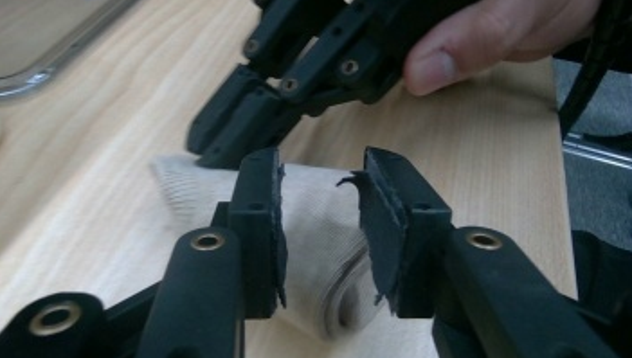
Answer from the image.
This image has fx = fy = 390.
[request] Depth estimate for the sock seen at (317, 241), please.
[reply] Approximately 10.6 cm.
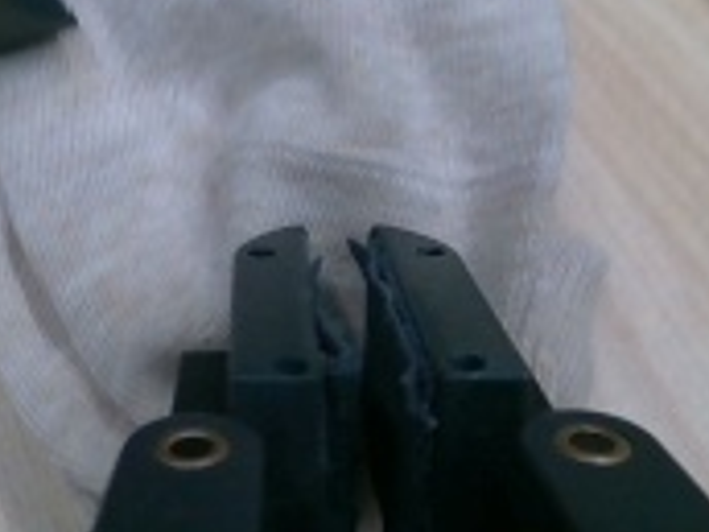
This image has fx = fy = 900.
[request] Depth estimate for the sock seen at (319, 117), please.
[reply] Approximately 9.9 cm.
